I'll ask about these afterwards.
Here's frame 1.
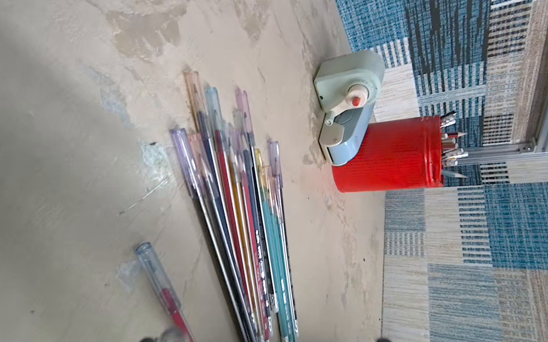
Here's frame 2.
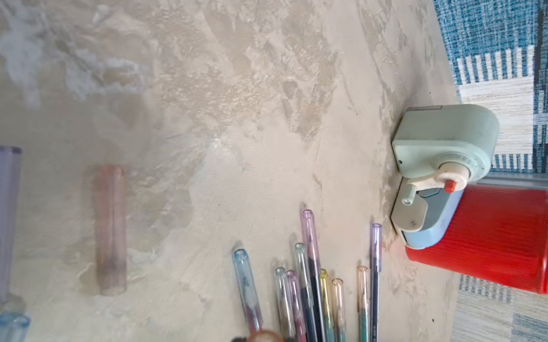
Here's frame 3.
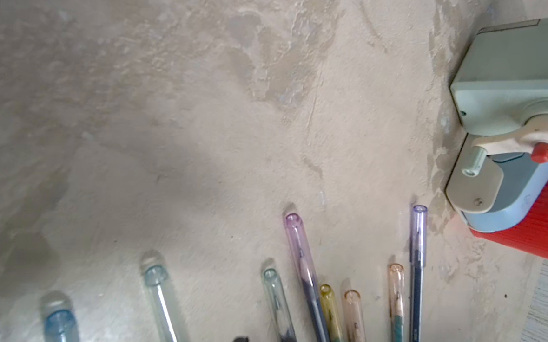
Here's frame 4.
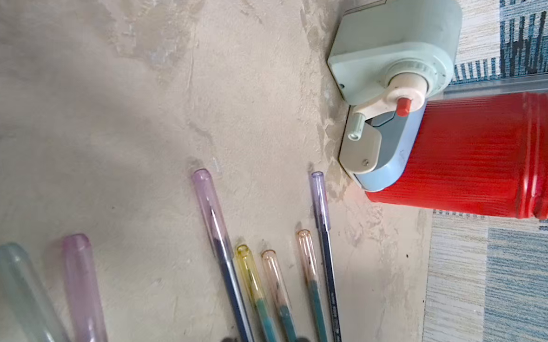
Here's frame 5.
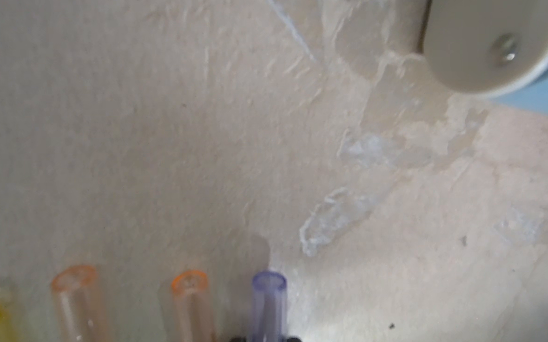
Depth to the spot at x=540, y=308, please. approx. 13.1 centimetres
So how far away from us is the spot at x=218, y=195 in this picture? approx. 8.3 centimetres
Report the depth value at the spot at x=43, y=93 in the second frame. approx. 10.8 centimetres
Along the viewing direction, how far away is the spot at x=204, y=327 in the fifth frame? approx. 9.0 centimetres
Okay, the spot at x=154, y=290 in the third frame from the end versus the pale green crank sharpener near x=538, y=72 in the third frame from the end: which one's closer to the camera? the spot at x=154, y=290 in the third frame from the end
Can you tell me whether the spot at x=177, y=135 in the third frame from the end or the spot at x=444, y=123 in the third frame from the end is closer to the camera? the spot at x=177, y=135 in the third frame from the end
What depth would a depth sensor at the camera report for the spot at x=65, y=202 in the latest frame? approx. 7.4 centimetres
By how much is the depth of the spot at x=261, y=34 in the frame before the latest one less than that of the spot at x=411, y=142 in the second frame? 13.6 centimetres
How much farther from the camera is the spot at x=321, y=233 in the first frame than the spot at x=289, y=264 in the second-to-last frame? 21.3 centimetres
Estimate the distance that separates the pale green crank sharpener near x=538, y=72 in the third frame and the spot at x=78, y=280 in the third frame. approx. 25.4 centimetres
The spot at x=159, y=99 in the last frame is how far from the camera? approx. 7.5 centimetres
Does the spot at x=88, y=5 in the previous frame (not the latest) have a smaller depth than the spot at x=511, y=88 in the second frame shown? yes
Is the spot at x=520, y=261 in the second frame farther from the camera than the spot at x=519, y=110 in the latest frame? yes
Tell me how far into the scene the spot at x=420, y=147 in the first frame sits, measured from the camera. approx. 42.9 centimetres
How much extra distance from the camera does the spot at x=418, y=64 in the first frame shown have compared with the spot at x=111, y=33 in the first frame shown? approx. 52.2 centimetres
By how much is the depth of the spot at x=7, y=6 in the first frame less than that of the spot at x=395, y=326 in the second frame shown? 25.4 centimetres
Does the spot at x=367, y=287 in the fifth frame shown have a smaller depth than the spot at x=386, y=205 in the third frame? yes
